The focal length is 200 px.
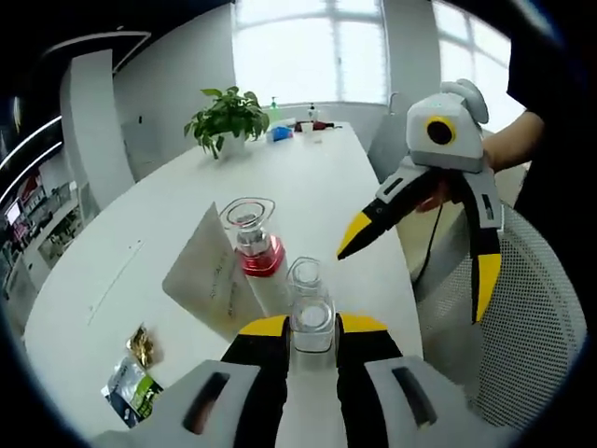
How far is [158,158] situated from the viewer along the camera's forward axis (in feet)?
8.079

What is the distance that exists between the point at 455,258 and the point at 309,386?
236mm

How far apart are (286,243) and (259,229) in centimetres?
21.9

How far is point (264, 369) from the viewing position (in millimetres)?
57

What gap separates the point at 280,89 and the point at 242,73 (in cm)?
53.5

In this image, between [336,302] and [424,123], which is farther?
[336,302]

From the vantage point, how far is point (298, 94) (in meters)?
1.916

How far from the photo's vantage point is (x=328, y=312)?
0.112 meters

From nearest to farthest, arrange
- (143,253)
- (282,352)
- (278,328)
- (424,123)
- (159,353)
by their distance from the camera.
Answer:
(282,352), (278,328), (424,123), (159,353), (143,253)

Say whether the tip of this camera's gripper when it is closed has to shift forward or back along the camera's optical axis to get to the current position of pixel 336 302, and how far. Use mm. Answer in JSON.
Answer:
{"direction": "forward", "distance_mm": 125}

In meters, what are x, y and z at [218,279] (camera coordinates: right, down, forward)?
(-0.044, 0.029, 0.094)

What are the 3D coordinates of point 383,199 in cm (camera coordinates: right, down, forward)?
(7.9, -2.4, 18.0)

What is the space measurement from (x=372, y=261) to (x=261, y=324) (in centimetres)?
24.8

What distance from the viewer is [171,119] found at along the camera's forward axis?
6.890 feet

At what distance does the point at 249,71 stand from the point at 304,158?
77.72 inches

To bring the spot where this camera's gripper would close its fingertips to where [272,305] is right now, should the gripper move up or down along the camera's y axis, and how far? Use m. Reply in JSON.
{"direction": "down", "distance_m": 0.023}

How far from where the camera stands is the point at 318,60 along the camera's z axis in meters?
1.637

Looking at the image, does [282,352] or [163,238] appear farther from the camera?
[163,238]

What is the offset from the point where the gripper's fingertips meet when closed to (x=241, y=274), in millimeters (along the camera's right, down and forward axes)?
(-38, -17, -2)

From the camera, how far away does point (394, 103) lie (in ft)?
5.703

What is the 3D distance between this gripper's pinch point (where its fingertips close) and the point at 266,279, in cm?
3.4

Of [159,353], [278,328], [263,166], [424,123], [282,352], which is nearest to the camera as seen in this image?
[282,352]

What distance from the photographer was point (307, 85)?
184.1cm

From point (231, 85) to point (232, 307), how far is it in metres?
2.604

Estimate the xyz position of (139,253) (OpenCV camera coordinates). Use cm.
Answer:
(-38.8, 7.0, 34.7)

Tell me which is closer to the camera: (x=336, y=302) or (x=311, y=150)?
(x=336, y=302)

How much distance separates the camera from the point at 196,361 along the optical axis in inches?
7.00
